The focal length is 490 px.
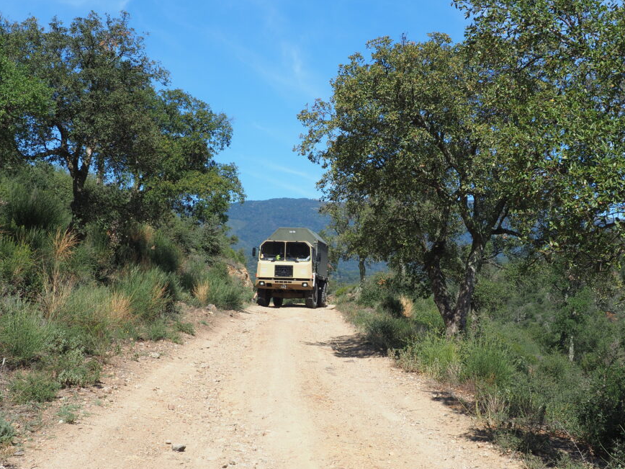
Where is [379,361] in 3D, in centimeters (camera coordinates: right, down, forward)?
(158, 301, 1156)

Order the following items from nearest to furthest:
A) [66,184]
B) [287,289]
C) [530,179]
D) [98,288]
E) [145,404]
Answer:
[530,179]
[145,404]
[98,288]
[66,184]
[287,289]

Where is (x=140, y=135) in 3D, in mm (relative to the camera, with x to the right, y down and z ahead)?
(-4633, -2656, 13318)

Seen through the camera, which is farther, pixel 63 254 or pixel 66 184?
pixel 66 184

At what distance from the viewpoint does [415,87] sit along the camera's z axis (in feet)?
35.9

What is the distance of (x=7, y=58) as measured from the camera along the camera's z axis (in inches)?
393

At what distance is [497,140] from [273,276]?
18229 mm

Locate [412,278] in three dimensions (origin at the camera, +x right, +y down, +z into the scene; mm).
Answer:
(3217, 1412, 15684)

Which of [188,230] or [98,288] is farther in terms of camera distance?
[188,230]

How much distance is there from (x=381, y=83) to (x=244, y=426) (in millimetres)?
7970

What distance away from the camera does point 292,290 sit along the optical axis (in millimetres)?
24752

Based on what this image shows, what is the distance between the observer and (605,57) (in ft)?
18.4

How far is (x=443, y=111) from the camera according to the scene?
36.7 feet

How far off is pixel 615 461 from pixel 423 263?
874cm

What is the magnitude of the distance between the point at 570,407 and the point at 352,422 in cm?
308

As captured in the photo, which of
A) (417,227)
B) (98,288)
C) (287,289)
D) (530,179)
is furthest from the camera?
(287,289)

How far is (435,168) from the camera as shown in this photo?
11.6 m

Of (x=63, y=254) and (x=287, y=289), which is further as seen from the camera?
(x=287, y=289)

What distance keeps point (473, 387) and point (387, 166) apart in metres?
5.44

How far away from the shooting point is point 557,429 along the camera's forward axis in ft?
21.9

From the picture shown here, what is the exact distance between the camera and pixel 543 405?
279 inches

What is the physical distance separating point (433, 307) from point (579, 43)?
21981 mm

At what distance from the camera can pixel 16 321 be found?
7114 millimetres
